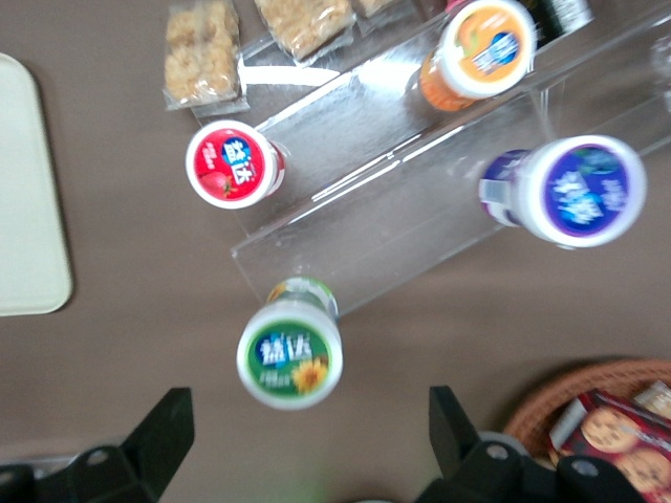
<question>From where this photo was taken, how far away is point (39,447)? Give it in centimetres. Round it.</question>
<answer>47 cm</answer>
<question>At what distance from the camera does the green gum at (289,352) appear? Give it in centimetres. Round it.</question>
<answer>21 cm</answer>
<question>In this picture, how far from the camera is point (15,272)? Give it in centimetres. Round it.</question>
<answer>44 cm</answer>
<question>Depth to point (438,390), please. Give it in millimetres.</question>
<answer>133 mm</answer>
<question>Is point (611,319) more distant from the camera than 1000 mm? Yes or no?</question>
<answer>no</answer>
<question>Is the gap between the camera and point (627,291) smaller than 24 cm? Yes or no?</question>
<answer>no</answer>
